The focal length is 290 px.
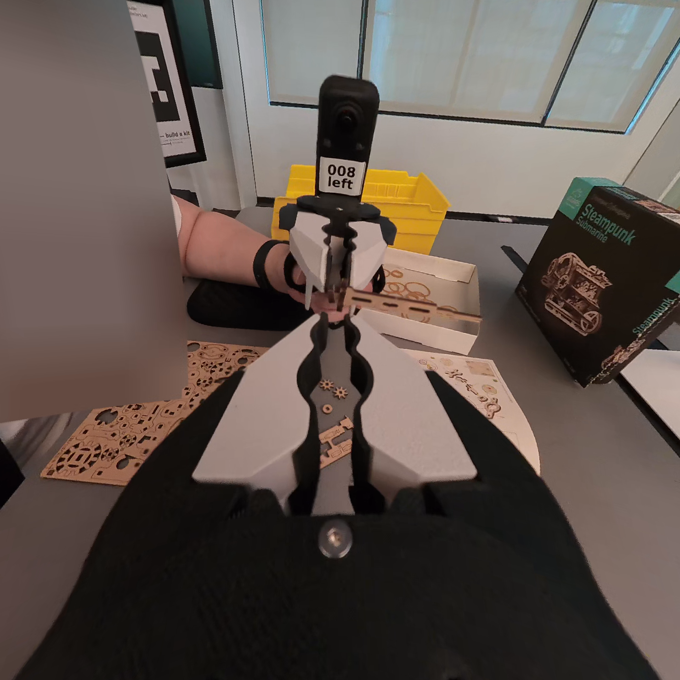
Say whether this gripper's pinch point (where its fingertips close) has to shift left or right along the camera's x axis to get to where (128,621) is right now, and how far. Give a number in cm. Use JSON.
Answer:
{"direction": "left", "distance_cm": 2.9}

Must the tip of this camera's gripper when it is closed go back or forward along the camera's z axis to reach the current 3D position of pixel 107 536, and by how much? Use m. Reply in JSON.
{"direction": "back", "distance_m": 0.099}

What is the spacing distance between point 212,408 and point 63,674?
0.165 ft

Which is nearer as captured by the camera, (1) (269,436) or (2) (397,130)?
(1) (269,436)

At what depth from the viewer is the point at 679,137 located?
219.4cm

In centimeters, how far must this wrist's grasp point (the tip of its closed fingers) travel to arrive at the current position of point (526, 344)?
33.8

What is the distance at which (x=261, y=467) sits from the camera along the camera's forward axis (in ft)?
0.216

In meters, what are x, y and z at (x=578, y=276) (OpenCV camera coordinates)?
(0.285, -0.076, 0.340)

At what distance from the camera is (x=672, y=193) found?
7.737 ft

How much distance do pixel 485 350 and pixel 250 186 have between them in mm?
2816

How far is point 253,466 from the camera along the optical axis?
66 mm

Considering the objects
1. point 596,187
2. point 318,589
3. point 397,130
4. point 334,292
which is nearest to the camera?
point 318,589

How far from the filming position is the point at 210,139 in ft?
7.570

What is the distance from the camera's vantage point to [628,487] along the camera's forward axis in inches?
9.82

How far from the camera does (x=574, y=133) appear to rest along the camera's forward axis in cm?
236.8

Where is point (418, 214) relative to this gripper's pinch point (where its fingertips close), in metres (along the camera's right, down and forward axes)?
(0.130, -0.192, 0.314)

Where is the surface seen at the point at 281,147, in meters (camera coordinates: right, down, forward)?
(-0.501, -1.655, 2.452)

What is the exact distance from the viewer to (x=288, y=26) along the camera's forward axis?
6.661 feet

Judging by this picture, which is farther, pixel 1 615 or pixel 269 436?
pixel 1 615

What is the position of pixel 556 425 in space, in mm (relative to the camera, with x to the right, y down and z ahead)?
(222, 88, 291)

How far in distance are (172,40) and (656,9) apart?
327.2 cm

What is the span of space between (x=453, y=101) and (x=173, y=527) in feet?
10.204

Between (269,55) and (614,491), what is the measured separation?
302.8cm

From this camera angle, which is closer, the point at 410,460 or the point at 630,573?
the point at 410,460

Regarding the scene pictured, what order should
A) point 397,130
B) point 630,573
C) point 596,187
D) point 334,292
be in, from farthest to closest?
point 397,130 > point 596,187 > point 630,573 > point 334,292

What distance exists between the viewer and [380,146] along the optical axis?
2430 mm

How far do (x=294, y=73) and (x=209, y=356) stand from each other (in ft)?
9.118
